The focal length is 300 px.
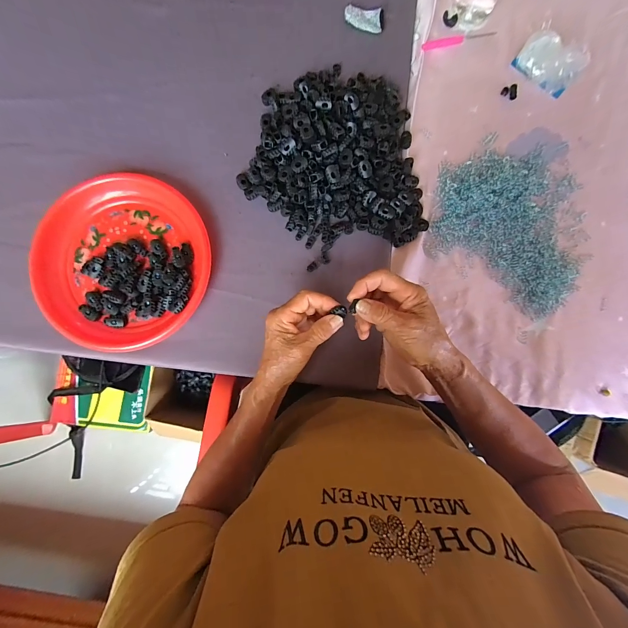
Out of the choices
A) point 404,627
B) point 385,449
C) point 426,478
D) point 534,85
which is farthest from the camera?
point 534,85

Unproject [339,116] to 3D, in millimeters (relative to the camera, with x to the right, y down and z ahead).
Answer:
(33, -259, 386)

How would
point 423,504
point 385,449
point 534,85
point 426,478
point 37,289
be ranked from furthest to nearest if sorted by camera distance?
point 534,85 → point 37,289 → point 385,449 → point 426,478 → point 423,504

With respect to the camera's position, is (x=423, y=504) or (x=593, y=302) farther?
(x=593, y=302)

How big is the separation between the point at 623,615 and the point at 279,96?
0.581m

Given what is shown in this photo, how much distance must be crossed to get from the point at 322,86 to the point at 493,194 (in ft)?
0.899

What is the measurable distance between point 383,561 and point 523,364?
34.0 centimetres

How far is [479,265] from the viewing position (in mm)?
410

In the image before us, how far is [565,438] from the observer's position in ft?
2.298

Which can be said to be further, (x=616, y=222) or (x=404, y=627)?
(x=616, y=222)

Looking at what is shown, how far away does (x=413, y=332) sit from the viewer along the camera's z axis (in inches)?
11.19

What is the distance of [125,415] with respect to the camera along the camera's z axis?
2.693 feet

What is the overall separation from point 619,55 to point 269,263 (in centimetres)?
59.6

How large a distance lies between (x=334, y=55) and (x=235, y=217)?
272 mm

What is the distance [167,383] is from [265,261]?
1.932 feet

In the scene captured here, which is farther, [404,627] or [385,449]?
[385,449]

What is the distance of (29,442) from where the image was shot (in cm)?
89.1

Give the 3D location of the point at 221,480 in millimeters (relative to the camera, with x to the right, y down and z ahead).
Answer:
(-99, 179, 317)

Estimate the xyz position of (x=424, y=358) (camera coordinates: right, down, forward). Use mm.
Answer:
(109, 44, 293)

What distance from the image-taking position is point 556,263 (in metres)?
0.397

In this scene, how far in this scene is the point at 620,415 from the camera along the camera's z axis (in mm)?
400

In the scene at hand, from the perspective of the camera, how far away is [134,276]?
15.10 inches

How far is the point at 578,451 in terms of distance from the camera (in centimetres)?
69.4
